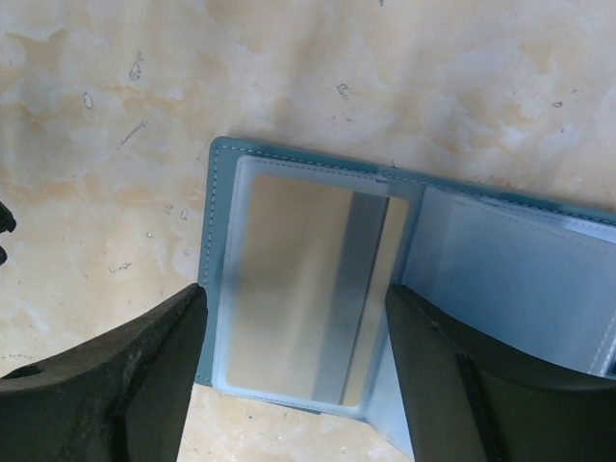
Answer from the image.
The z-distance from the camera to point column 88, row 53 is 6 inches.
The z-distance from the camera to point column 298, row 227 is 6 inches.
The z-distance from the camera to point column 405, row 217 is 6 inches.
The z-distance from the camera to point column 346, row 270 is 6 inches.
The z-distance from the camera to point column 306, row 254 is 6 inches.
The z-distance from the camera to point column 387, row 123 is 6 inches.
